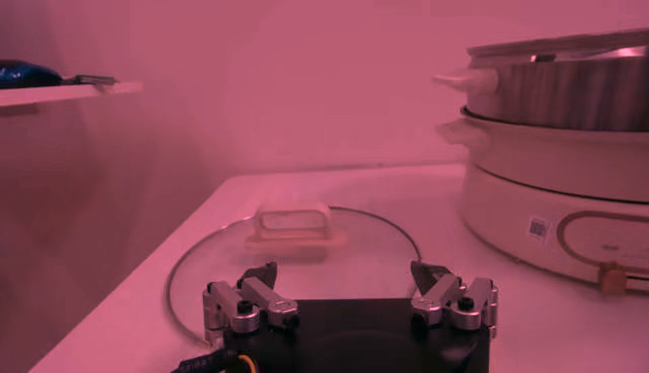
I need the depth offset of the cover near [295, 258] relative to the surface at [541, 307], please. by 9.9 centimetres
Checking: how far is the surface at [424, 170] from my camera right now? It's roughly 67.6 centimetres from the lens.
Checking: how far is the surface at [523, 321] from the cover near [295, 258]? roughly 23.5 centimetres
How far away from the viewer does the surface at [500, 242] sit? 36.3 centimetres, roughly.
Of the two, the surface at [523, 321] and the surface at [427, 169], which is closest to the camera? The closer one is the surface at [523, 321].
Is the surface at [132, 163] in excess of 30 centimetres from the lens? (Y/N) Y.
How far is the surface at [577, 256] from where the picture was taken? Roughly 30.0 centimetres.
